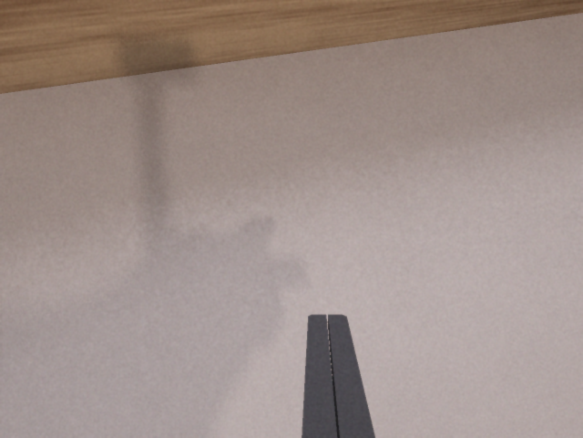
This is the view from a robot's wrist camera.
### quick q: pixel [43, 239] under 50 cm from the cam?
yes

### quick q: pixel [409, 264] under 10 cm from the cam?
no

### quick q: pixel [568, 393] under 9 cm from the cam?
no

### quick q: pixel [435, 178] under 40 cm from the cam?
yes

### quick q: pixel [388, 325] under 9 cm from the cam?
no

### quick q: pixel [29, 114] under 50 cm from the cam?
yes

